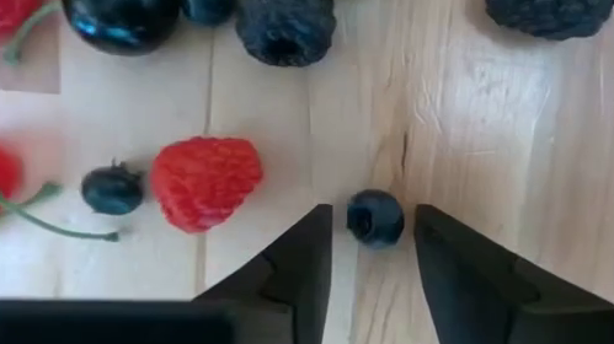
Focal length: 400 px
In the tool frame, the tiny round dark berry is offset from the fingertips by 0.1 cm left, 0.6 cm up and 0.9 cm back.
